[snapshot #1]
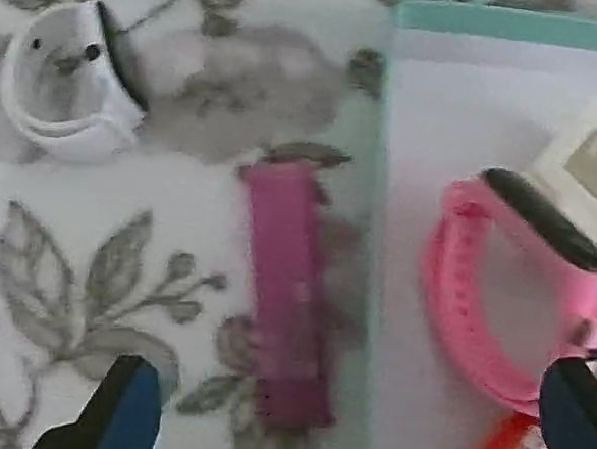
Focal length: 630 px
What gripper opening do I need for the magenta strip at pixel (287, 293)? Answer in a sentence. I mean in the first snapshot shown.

The magenta strip at pixel (287, 293) measures 2.0 centimetres across.

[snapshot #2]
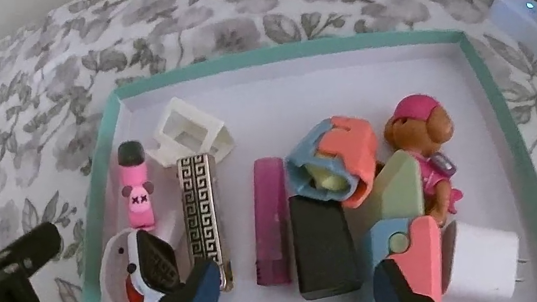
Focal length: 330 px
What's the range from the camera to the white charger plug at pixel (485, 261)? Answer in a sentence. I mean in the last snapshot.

The depth of the white charger plug at pixel (485, 261) is 15.0 centimetres.

